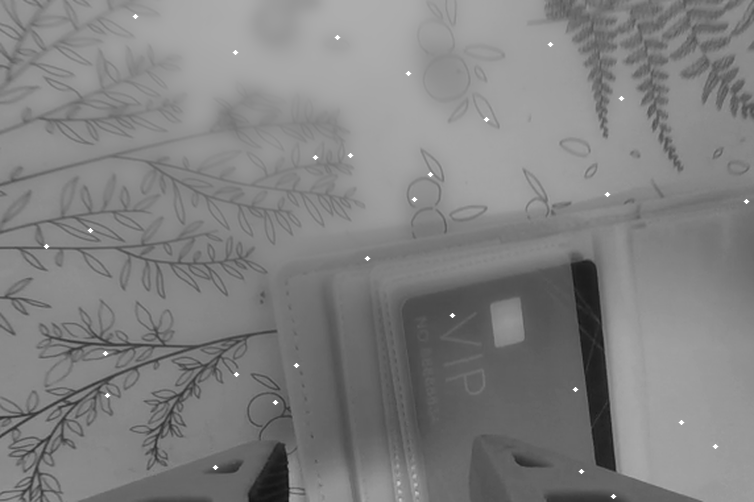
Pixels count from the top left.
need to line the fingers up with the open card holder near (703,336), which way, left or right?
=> right
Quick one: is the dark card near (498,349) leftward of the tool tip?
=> no
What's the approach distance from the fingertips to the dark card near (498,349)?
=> 42 millimetres
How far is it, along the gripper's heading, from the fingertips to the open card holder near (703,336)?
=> 60 millimetres
